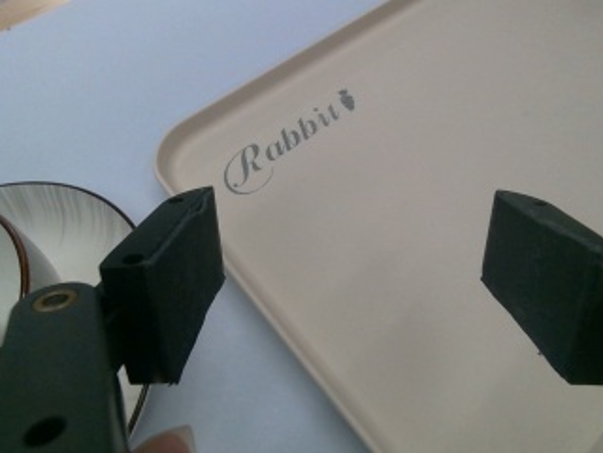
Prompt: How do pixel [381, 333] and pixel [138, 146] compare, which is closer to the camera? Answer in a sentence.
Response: Looking at pixel [381, 333] and pixel [138, 146], the camera sits closer to pixel [381, 333].

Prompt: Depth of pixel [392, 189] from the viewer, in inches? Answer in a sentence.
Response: The z-distance from the camera to pixel [392, 189] is 8.8 inches.

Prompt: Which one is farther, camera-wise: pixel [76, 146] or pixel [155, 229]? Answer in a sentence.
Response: Of pixel [76, 146] and pixel [155, 229], the one farther from the camera is pixel [76, 146].

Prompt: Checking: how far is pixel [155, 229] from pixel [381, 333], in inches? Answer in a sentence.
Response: The actual distance between pixel [155, 229] and pixel [381, 333] is close to 5.0 inches.

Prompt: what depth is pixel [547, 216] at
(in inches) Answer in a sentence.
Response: Pixel [547, 216] is at a depth of 3.4 inches.

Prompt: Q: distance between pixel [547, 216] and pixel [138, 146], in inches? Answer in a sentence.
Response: The actual distance between pixel [547, 216] and pixel [138, 146] is close to 9.7 inches.

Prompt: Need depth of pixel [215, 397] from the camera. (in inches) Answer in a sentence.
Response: From the lens, pixel [215, 397] is about 7.1 inches away.

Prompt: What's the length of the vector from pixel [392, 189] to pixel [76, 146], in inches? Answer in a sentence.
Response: A straight line from pixel [392, 189] to pixel [76, 146] would be 8.2 inches long.

